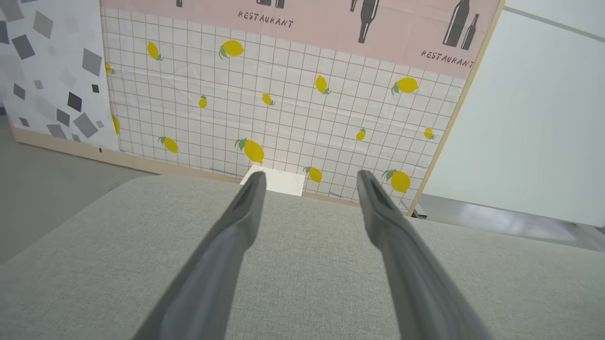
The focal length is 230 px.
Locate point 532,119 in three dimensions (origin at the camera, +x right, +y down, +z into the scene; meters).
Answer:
(0.938, -0.164, 0.895)

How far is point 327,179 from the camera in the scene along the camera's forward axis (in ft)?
2.982

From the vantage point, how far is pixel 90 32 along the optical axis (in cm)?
75.3

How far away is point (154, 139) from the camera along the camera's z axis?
2.971 feet

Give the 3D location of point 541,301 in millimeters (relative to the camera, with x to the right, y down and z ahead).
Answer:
(306, 179, 271)

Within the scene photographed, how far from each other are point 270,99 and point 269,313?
691 millimetres

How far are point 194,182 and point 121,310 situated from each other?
0.764 feet

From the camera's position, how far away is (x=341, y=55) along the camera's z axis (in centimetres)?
72.7

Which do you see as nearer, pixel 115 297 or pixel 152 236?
pixel 115 297

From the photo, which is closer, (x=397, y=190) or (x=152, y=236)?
(x=152, y=236)

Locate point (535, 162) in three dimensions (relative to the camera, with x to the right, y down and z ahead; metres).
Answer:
(1.021, 0.010, 0.964)

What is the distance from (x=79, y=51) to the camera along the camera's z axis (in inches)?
30.83

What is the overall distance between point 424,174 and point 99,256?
3.004 feet

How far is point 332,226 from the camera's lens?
0.345 metres

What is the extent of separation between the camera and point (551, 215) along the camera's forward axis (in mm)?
1056

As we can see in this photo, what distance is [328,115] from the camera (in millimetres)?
808

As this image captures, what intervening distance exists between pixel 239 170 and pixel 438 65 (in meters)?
0.782

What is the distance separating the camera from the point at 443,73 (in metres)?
0.718

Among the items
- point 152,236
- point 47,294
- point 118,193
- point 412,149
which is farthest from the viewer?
point 412,149

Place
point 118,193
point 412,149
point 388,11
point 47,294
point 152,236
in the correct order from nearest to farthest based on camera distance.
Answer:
point 47,294 < point 152,236 < point 118,193 < point 388,11 < point 412,149

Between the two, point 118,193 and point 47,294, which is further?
point 118,193

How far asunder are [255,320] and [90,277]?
0.545ft

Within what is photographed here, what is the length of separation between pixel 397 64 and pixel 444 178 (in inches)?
23.61
